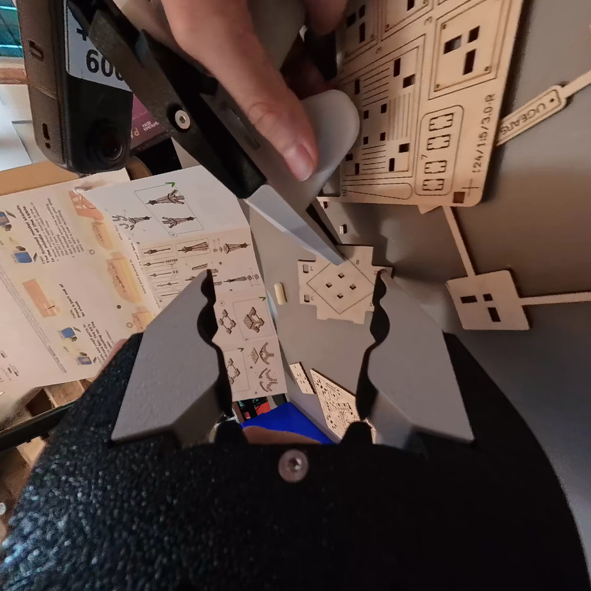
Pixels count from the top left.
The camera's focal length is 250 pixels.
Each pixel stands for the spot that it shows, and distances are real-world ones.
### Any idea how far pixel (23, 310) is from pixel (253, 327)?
35.6 centimeters.

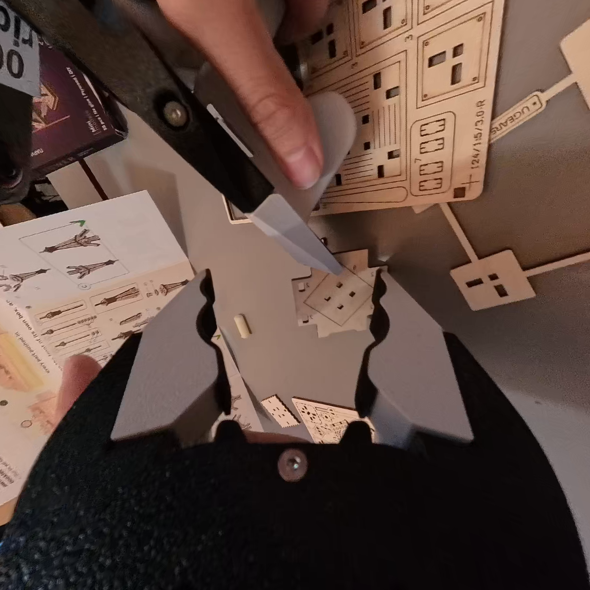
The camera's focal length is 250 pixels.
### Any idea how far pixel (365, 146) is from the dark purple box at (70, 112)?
25.9 centimeters.

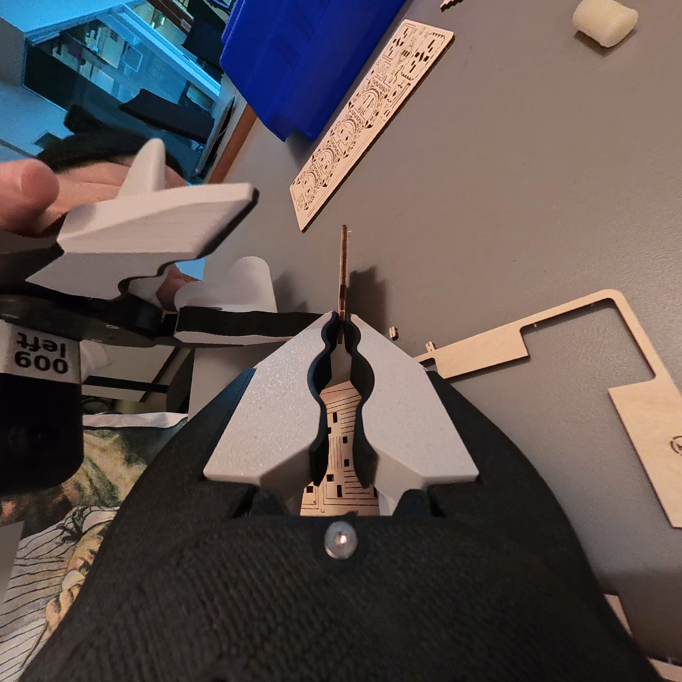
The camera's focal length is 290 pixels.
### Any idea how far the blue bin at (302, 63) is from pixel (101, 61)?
625.5 centimeters.

